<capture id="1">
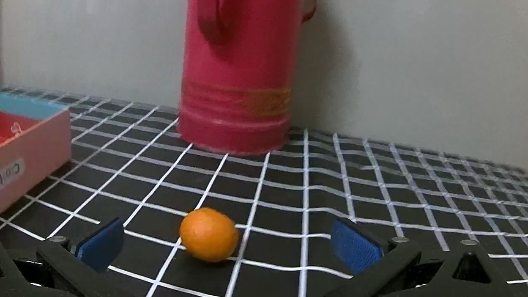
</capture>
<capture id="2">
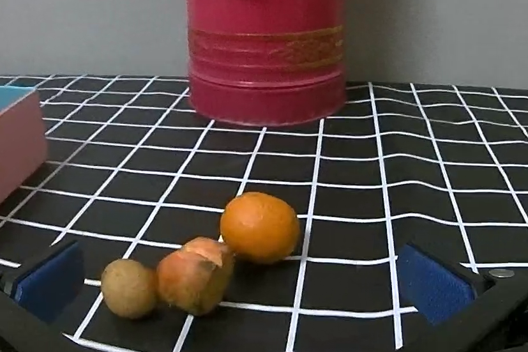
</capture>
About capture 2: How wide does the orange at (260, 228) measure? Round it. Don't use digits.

Four centimetres.

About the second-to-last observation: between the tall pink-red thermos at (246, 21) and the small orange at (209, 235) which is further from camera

The tall pink-red thermos.

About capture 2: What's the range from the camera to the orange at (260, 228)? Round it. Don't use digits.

Twenty-two centimetres.

